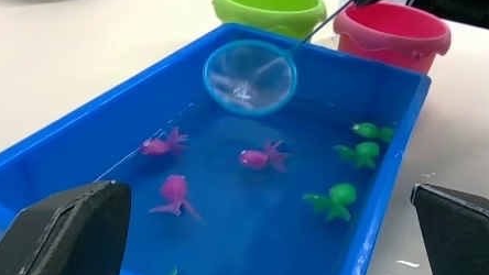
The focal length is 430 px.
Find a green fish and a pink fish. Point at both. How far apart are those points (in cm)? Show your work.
Green fish: pixel (343, 194), depth ~ 30.5 cm
Pink fish: pixel (252, 158), depth ~ 33.5 cm
Difference in the image plane ~ 6.9 cm
Depth difference = 33.5 - 30.5 = 3.0 cm
Distance = sqrt(difference in the image plane**2 + depth difference**2) = sqrt(6.9**2 + 3.0**2) = 7.5 cm
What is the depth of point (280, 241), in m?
0.28
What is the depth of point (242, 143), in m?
0.36
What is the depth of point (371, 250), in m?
0.21
